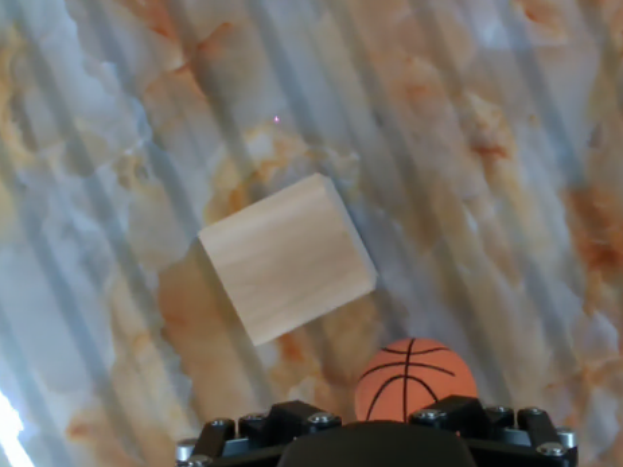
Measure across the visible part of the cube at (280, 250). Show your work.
Actual size ≈ 5.9 cm
Endpoints: (256, 202), (314, 319)
Size in pixels = sqrt((314 - 256)^2 + (319 - 202)^2) = 131 px
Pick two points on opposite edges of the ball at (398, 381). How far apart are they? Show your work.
Actual size ≈ 5.6 cm
Endpoints: (354, 397), (462, 360)
Size in pixels = sqrt((462 - 354)^2 + (397 - 360)^2) = 114 px
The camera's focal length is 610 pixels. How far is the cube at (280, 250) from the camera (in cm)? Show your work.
Distance = focal length * actual size / size in pixels = 610 * 5.9 / 131 = 27.5 cm
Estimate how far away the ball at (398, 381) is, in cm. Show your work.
Distance = focal length * actual size / size in pixels = 610 * 5.6 / 114 = 30.0 cm
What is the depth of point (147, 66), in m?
0.329
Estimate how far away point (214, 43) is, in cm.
32.7
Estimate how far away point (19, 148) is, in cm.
33.4
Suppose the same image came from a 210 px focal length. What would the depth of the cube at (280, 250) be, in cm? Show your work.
Distance = focal length * actual size / size in pixels = 210 * 5.9 / 131 = 9.5 cm
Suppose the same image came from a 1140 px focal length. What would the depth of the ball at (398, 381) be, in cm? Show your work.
Distance = focal length * actual size / size in pixels = 1140 * 5.6 / 114 = 56.0 cm
